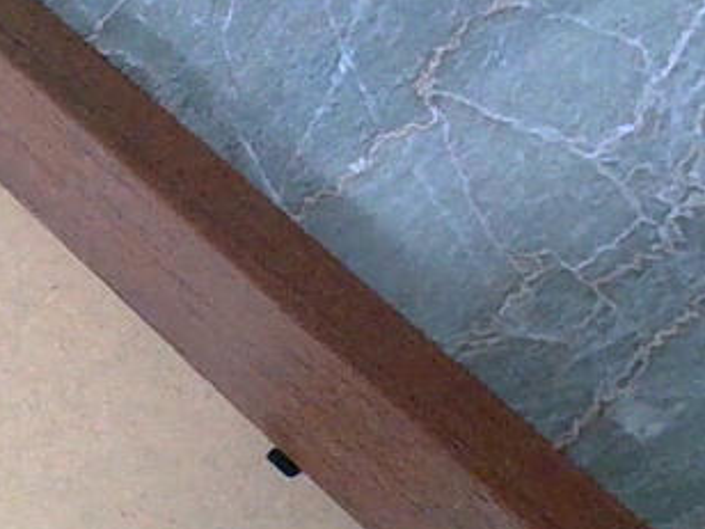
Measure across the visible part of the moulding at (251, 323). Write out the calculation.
True span ≈ 2.1 cm
Edge pixels: (207, 376), (319, 246)
Span in pixels = √((319 − 207)² + (376 − 246)²) = 172 px
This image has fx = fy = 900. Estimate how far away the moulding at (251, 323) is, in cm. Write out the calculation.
Distance from the camera = focal length × true span ÷ span in pixels = 900 × 2.1 ÷ 172 = 11.0 cm
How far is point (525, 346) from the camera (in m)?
0.103
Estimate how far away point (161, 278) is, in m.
0.107
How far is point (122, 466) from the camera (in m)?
0.136
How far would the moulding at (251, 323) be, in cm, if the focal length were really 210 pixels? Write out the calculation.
Distance from the camera = focal length × true span ÷ span in pixels = 210 × 2.1 ÷ 172 = 2.6 cm
